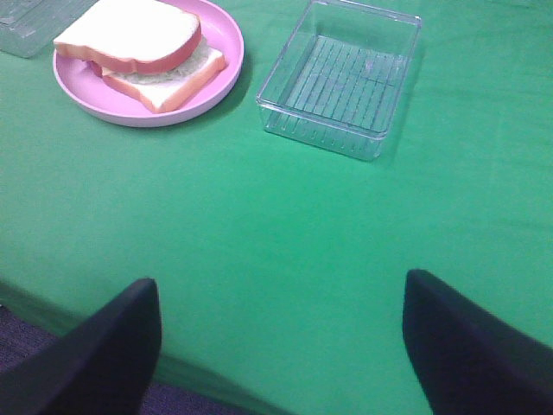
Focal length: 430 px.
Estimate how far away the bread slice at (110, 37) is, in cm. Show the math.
Actual size ≈ 15.0 cm
Opposite edges: (57, 37), (200, 37)
Size in the image = 200 - 57 = 143 px
Distance from the camera = focal length × actual size / size in the image = 430 × 15.0 / 143 = 45.1 cm
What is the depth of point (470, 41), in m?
0.55
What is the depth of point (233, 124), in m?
0.47
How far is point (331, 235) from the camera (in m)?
0.39
